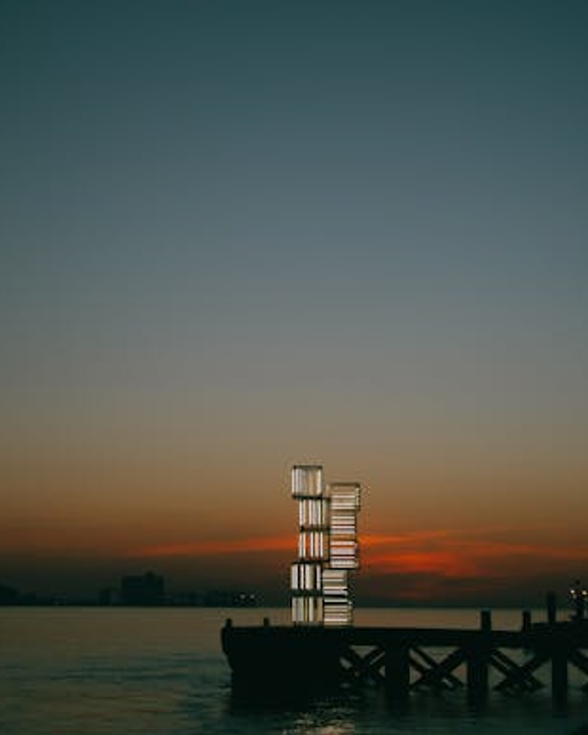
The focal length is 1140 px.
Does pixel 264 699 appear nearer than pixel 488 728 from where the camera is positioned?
No

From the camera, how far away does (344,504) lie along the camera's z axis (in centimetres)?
6541

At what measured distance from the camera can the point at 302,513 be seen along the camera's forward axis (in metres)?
64.9

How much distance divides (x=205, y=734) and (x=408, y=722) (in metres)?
9.92

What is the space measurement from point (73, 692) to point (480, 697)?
27.6m

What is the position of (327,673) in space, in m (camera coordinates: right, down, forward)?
(1.77, 16.55, 62.13)

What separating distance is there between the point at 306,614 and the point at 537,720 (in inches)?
569

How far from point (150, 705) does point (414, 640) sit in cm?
1554

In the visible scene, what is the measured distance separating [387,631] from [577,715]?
34.7 feet

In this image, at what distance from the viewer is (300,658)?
6161 cm

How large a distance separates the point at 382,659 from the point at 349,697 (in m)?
2.77

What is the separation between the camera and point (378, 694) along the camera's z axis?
69.9 metres

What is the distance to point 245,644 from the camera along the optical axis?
61.2 meters

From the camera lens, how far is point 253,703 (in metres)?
60.5

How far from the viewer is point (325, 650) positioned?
60.9m

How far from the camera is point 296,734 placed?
4849 centimetres

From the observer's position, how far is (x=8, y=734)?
49.8m

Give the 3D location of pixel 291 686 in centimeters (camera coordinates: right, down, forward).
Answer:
(-18, 1721, 6185)

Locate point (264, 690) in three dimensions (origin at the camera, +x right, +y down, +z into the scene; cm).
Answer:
(-160, 1729, 6137)
